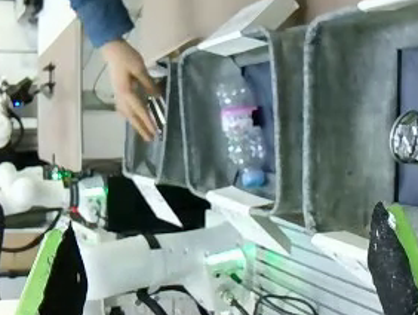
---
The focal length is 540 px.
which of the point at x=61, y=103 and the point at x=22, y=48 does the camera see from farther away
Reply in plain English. Farther: the point at x=22, y=48
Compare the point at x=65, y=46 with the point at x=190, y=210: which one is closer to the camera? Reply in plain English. Closer: the point at x=190, y=210
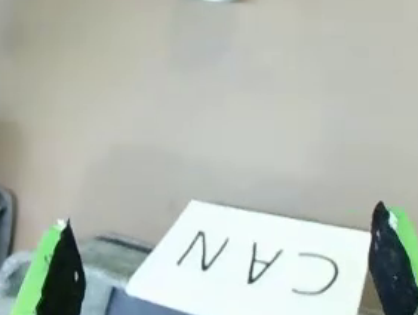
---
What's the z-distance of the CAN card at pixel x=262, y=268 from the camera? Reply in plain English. Maybe 31.3 centimeters.
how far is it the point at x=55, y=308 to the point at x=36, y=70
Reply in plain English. It comes to 35.4 centimeters.
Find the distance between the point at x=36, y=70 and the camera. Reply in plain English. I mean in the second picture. 43.9 centimeters.
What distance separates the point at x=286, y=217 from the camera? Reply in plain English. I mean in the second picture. I'd say 34.9 centimeters.
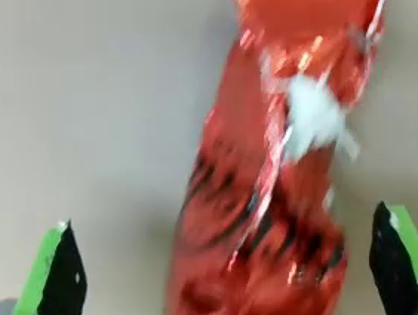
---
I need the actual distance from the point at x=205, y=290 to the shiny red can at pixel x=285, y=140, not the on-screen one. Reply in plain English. My estimate is 4.7 centimeters.
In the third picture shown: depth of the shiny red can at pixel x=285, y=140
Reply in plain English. Maybe 14.0 centimeters.
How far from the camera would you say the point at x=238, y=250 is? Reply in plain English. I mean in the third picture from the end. I'd estimate 113.4 centimeters.
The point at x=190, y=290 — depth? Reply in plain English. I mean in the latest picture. Depth: 15.1 centimeters.
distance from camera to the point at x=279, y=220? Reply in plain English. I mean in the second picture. Roughly 34.8 centimeters.
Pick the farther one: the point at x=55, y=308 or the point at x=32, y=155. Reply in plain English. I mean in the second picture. The point at x=32, y=155, by depth.
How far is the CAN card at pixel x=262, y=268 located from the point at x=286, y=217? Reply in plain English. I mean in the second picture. Somewhere around 4.9 centimeters.
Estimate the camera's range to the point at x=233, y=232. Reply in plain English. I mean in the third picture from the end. The camera is 117.2 centimeters from the point at x=233, y=232.
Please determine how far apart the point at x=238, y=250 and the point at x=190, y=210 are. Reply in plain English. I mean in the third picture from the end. I get 17.5 centimeters.
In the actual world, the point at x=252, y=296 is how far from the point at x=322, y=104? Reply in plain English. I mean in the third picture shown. They're about 5.4 centimeters apart.
